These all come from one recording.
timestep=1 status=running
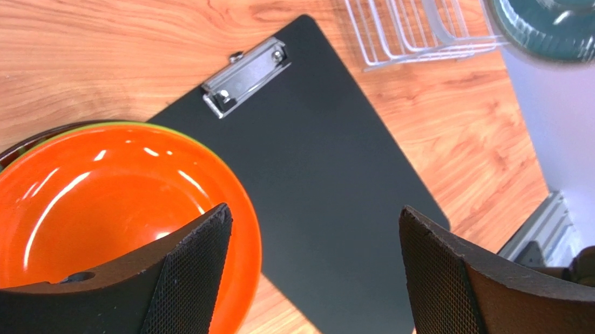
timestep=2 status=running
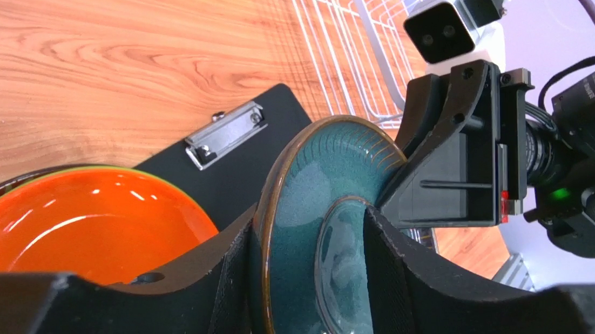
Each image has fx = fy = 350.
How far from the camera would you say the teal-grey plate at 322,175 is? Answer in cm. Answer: About 14.1 cm
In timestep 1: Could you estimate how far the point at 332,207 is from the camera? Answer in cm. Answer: About 32.5 cm
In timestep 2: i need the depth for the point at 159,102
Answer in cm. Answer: About 29.4 cm
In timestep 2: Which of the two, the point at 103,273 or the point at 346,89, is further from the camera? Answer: The point at 346,89
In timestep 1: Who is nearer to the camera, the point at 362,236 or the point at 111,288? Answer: The point at 111,288
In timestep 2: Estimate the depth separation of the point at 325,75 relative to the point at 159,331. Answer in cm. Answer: About 41.7 cm
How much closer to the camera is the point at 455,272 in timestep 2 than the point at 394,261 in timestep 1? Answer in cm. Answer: 27.9 cm
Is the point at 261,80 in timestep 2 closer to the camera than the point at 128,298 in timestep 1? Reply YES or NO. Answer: NO
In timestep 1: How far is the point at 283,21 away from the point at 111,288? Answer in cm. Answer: About 32.0 cm
